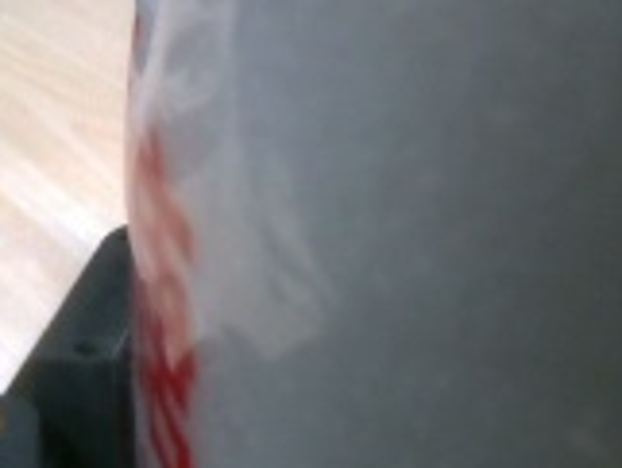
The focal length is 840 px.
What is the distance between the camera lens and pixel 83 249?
28.6 centimetres

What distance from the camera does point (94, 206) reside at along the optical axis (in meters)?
0.311

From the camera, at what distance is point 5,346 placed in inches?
9.43

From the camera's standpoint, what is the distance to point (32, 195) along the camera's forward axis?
0.314 metres
